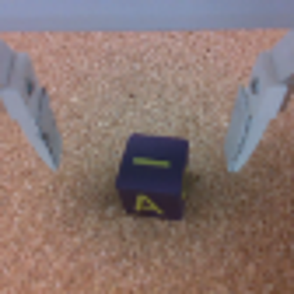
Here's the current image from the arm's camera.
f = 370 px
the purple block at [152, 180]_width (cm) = 3
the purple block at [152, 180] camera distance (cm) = 19
